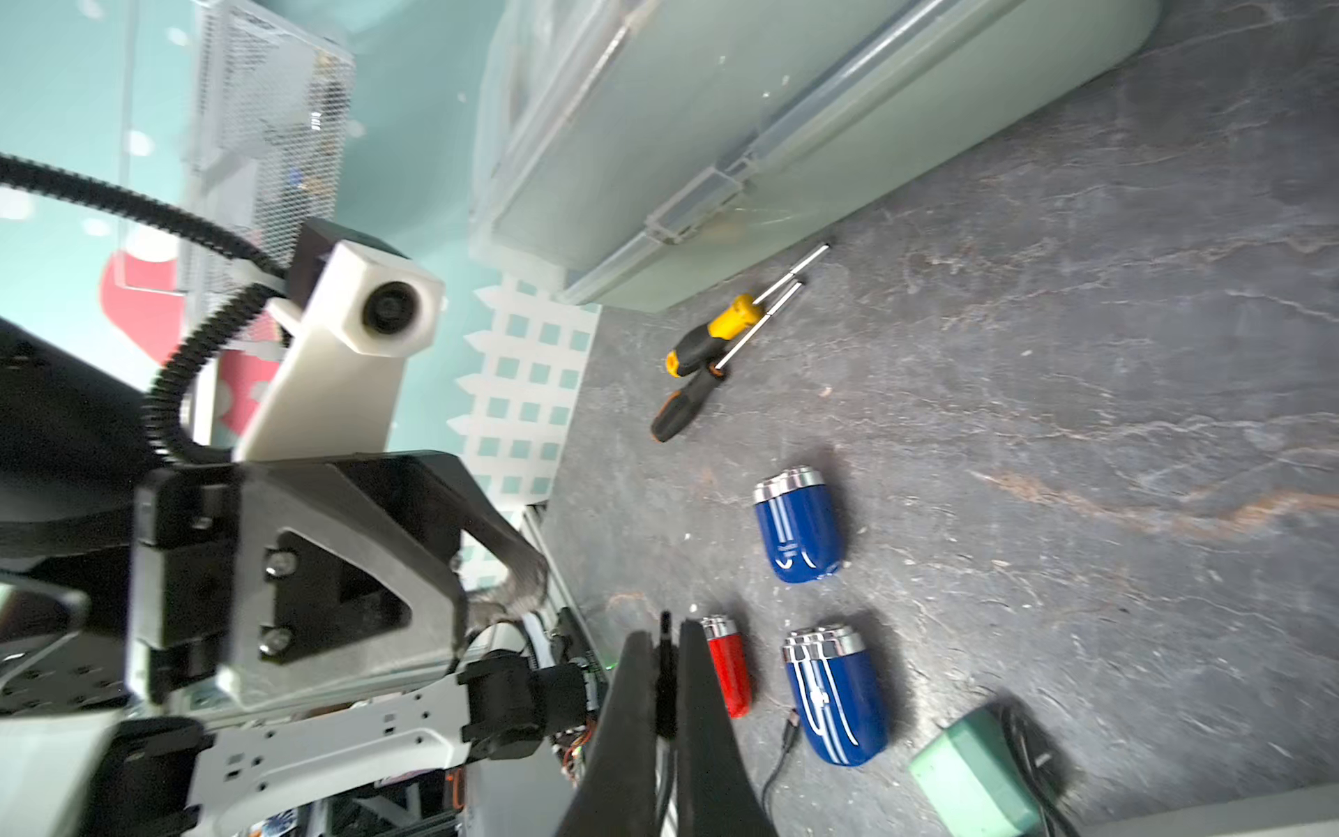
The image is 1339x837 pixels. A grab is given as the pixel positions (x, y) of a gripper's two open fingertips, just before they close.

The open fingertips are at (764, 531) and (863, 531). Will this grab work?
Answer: Yes

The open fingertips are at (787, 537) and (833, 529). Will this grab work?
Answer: No

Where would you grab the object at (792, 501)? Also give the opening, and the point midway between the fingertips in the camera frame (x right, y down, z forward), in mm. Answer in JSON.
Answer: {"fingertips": [[788, 467], [824, 593]], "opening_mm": 85, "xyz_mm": [107, 81, 338]}

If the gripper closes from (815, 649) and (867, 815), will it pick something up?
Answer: No

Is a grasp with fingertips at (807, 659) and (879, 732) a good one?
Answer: No

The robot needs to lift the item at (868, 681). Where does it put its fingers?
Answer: [[822, 611], [874, 772]]

